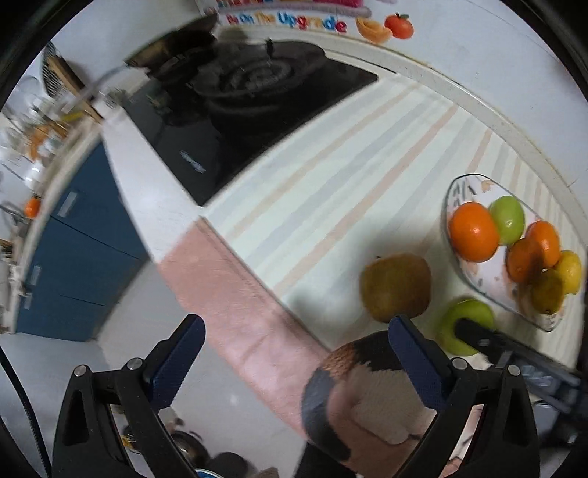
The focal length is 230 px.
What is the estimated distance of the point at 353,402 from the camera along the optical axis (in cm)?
18.3

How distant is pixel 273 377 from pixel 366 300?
12.1 cm

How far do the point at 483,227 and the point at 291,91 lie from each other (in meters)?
0.354

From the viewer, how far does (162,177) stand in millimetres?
302

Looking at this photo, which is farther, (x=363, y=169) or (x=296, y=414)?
(x=363, y=169)

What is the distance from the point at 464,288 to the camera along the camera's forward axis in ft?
0.655

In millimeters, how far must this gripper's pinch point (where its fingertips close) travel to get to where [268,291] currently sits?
103

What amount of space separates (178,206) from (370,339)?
28.9 cm

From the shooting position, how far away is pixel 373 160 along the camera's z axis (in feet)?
0.861

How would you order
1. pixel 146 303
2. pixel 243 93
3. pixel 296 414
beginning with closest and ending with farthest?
pixel 296 414
pixel 243 93
pixel 146 303

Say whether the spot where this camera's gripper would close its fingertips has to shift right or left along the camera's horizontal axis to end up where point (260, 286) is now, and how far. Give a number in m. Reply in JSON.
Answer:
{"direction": "left", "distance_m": 0.037}

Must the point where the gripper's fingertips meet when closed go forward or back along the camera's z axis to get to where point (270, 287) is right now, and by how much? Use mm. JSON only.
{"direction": "forward", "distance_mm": 100}

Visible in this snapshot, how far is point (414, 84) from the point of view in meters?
0.311

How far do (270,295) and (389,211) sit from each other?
0.528 feet

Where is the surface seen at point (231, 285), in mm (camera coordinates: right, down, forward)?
(-70, 39, 236)

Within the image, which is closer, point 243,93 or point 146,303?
point 243,93

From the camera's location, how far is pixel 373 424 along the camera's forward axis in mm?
171

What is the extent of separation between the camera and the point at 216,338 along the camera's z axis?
22.0cm

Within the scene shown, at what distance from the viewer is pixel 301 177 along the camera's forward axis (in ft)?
0.874

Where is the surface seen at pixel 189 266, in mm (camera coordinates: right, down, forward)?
(-127, 19, 250)

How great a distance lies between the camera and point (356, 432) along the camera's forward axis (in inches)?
6.71

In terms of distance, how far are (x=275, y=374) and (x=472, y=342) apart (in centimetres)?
18.2

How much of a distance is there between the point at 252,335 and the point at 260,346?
14mm

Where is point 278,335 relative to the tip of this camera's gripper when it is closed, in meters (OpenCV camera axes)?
(-0.017, 0.050, 0.084)

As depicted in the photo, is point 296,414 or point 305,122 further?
point 305,122

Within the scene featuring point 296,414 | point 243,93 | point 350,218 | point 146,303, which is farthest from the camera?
point 146,303

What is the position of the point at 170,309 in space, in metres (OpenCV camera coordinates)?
(-0.679, 0.319, 1.061)
